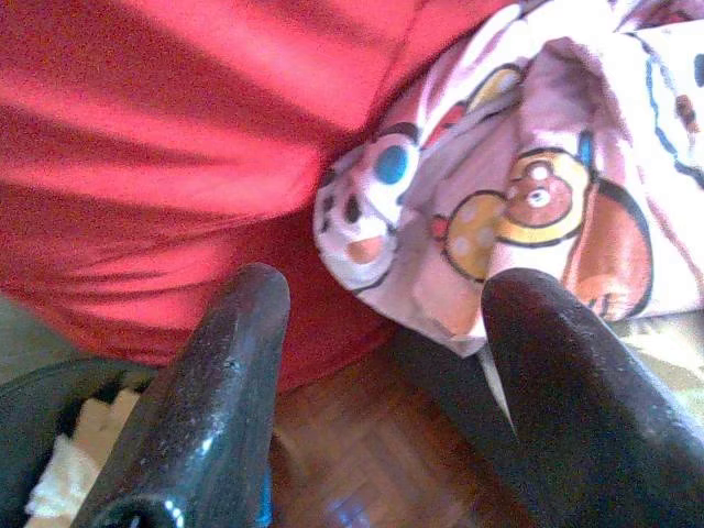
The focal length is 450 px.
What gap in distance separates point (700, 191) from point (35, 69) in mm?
382

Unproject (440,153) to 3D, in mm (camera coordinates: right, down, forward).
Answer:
(70, -88, 354)

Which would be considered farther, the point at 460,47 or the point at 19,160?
the point at 460,47

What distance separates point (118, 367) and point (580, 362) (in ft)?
1.459

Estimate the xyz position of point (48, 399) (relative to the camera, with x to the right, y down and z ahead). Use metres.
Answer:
(-0.292, 0.131, 0.425)

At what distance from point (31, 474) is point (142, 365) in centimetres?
19.7

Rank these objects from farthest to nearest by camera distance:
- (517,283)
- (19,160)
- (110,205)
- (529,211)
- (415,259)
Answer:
(415,259)
(529,211)
(110,205)
(19,160)
(517,283)

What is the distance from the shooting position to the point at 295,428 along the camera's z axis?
0.666 meters

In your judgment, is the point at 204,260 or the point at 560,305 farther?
the point at 204,260

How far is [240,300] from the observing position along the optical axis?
83mm

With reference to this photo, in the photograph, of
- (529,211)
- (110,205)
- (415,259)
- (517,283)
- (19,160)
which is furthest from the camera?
(415,259)

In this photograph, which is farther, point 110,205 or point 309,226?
point 309,226

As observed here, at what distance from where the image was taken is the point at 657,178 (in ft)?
0.991

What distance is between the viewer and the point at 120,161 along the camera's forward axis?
19.2cm

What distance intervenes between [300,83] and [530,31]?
22.4 cm

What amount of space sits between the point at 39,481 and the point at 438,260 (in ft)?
1.595

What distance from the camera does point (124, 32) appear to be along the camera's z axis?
13.8cm

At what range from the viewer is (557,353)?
0.235ft

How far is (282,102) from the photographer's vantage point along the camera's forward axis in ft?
0.717

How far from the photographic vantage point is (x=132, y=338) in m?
0.378

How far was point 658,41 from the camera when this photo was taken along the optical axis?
312mm

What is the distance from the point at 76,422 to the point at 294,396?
294 mm

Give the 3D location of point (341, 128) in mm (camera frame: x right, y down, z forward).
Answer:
(-8, -92, 301)
